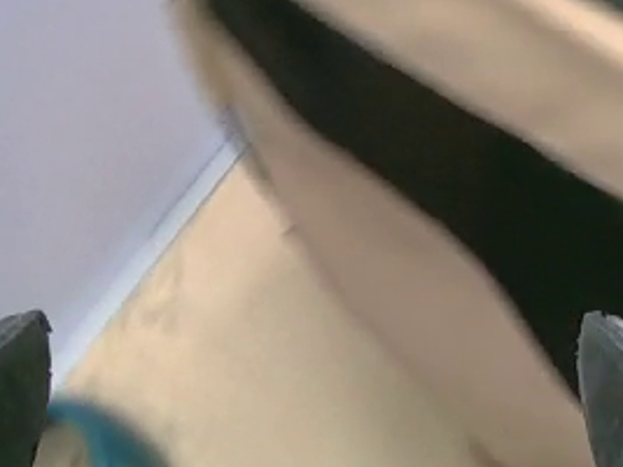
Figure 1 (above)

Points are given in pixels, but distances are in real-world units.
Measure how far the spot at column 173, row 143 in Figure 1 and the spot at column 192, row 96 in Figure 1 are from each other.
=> Somewhere around 44 millimeters.
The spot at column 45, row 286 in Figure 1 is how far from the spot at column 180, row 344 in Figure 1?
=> It comes to 116 millimeters.
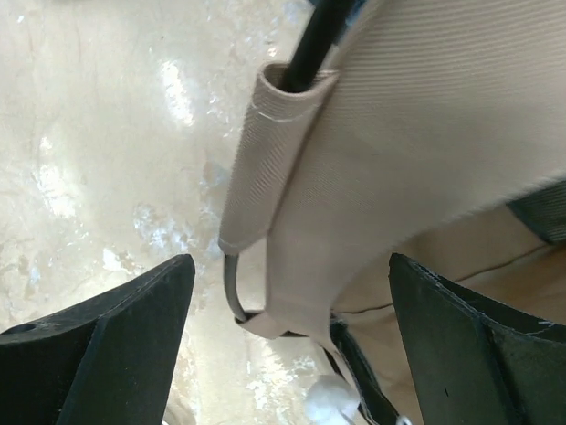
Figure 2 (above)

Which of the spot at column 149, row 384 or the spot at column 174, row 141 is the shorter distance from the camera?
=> The spot at column 149, row 384 is the nearer one.
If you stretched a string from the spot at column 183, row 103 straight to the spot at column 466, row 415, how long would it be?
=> Straight line: 378 millimeters.
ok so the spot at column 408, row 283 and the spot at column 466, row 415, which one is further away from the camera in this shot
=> I'd go with the spot at column 408, row 283.
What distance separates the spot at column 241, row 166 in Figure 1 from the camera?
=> 801 millimeters, roughly.
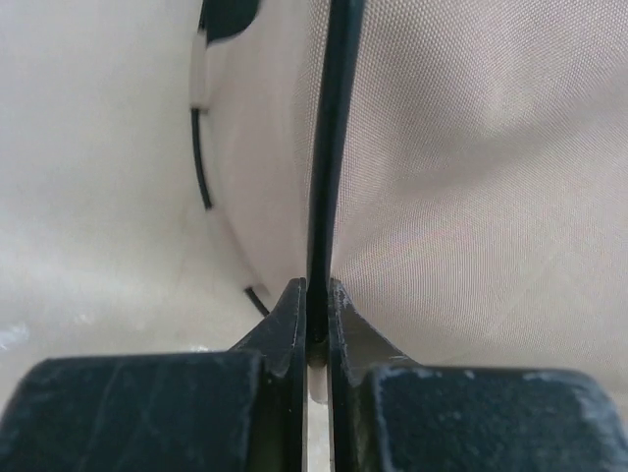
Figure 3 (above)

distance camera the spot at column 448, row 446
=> Its depth is about 29 millimeters.
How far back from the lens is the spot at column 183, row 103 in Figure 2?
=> It's 388 millimeters away.
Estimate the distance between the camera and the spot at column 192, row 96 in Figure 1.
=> It's about 789 millimeters away.
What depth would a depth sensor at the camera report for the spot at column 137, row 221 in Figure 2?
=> I'd say 367 millimeters.
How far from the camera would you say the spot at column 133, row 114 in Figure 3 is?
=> I'd say 323 millimeters.
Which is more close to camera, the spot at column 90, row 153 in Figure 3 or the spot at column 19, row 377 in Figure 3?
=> The spot at column 19, row 377 in Figure 3 is nearer the lens.
